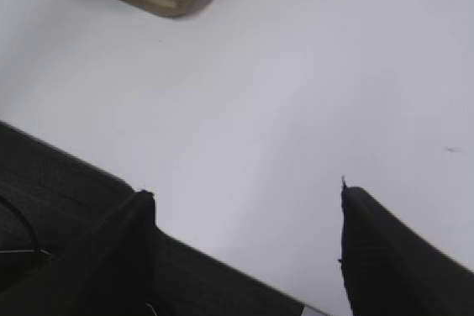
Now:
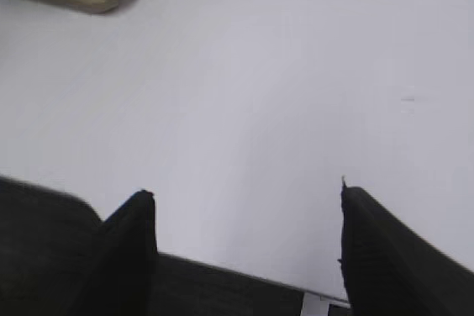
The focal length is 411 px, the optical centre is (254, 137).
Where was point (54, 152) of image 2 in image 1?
[108, 143]
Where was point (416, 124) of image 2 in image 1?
[454, 174]
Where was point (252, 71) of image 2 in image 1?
[302, 95]
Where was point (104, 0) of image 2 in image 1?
[174, 5]
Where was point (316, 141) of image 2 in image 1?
[353, 174]
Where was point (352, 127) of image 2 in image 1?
[391, 166]
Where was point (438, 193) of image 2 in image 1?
[464, 246]
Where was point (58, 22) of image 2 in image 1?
[128, 19]
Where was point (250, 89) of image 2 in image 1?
[298, 112]
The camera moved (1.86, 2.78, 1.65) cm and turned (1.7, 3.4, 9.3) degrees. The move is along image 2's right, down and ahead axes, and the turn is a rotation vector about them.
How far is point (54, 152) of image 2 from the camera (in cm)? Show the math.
Same point in image 1: (108, 143)
Lens distortion: small
Corrected for the turn = (108, 143) rotated by (-1.7, -3.4, -9.3) degrees = (84, 182)
Shift in x = 84 − 54 = 30 px
Pixels from centre = 84 − 254 = -170 px
Depth = (focal length × move right − pixels from centre × move ahead) / shift = (411 × 1.86 − (-170) × 1.65) / 30 = (764.46 − (-280.5)) / 30 = 1044.96 / 30 = 34.8 cm
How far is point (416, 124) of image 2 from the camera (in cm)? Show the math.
Same point in image 1: (454, 174)
Lens distortion: small
Corrected for the turn = (454, 174) rotated by (-1.7, -3.4, -9.3) degrees = (429, 155)
Shift in y = 155 − 124 = 31 px
Pixels from centre = 155 − 137 = 18 px
Depth = (focal length × move down − pixels from centre × move ahead) / shift = (411 × 2.78 − 18 × 1.65) / 31 = (1142.58 − 29.7) / 31 = 1112.88 / 31 = 35.9 cm
